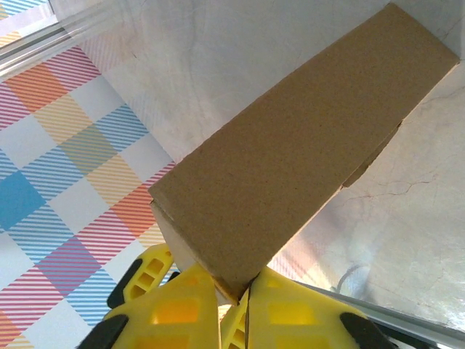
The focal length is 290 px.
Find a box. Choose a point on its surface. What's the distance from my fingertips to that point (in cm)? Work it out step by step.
Where the fingertips would meet: at (233, 283), depth ≈ 9.3 cm
Box: at (248, 189), depth ≈ 9.2 cm
Forward = object depth - fingertip depth = 9.2 - 9.3 = -0.1 cm
Right of the fingertips ≈ 0.5 cm
Down from the fingertips ≈ -3.1 cm
Distance = √(forward² + right² + down²) = √((-0.1)² + 0.5² + (-3.1)²) = 3.1 cm
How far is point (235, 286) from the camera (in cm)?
8.2
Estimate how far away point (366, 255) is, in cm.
28.3
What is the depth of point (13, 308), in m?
0.54
